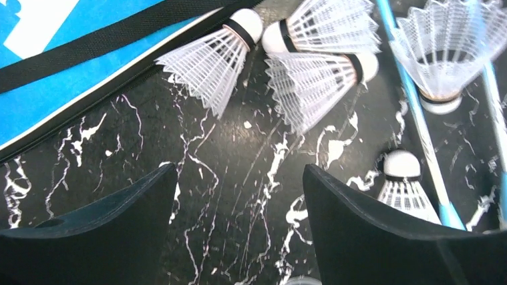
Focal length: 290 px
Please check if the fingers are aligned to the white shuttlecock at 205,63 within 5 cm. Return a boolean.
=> true
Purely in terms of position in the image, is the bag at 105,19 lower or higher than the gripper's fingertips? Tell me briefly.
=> The bag at 105,19 is higher in the image.
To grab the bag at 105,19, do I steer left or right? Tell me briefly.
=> That's left.
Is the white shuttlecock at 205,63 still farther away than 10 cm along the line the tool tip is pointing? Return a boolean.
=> false
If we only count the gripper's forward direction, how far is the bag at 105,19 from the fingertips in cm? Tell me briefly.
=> Looks like 13.3 cm.
